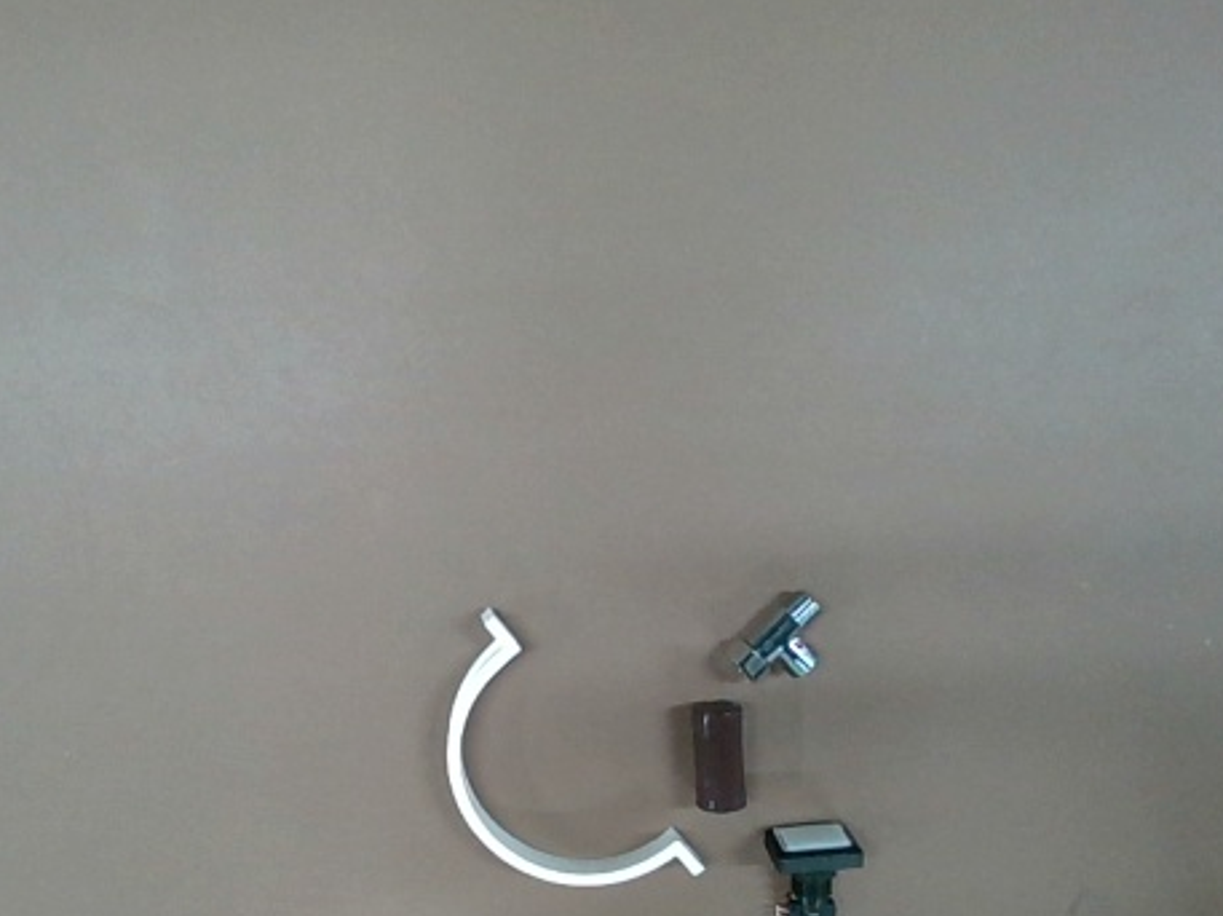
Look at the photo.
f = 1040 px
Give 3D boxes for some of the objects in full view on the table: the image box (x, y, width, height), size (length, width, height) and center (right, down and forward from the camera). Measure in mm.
1. black plastic part: [690, 699, 57, 115], [62, 27, 25], [61, 174, 604] mm
2. white curved plastic part: [447, 608, 260, 279], [196, 93, 22], [-42, 191, 594] mm

